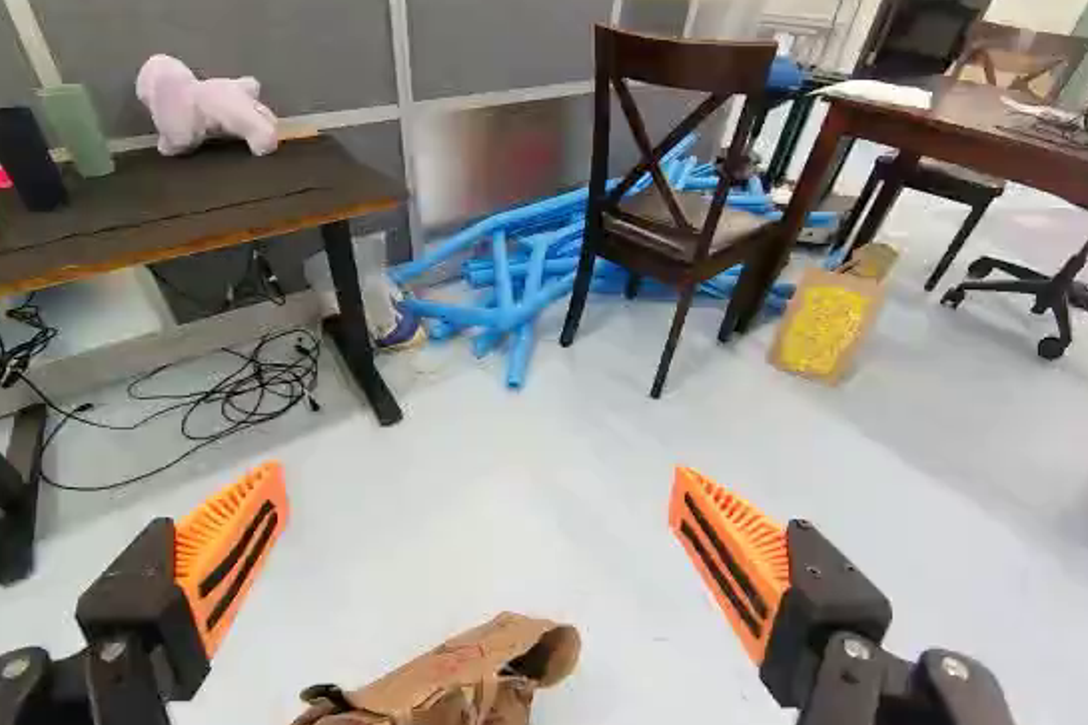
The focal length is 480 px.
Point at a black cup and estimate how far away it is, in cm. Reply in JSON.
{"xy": [10, 130], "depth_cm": 79.2}
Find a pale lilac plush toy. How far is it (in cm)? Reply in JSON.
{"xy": [192, 106], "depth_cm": 105.3}
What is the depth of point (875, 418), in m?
1.379
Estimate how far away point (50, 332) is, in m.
1.044
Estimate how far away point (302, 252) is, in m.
1.543
